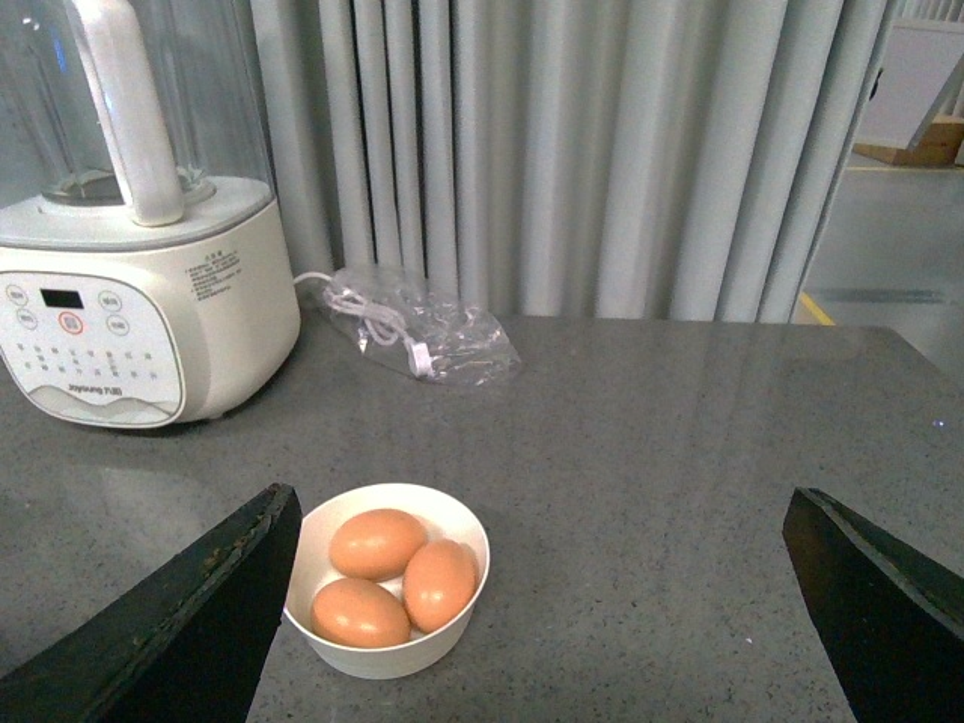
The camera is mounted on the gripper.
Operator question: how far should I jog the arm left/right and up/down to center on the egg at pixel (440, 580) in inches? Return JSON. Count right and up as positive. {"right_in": -1.2, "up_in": -7.7}
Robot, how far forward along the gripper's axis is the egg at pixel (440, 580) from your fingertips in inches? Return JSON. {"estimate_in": 6.0}
